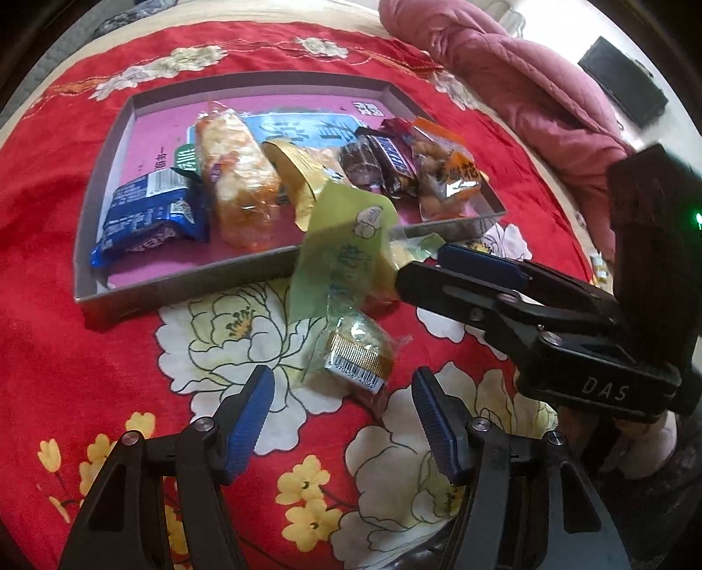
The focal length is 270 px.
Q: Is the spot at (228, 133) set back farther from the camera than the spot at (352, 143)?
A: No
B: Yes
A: A
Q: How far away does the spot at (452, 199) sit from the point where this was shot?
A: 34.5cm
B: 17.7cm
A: B
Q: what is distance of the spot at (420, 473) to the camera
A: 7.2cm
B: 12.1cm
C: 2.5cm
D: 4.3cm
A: B
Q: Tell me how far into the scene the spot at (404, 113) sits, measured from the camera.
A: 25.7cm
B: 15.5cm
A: A
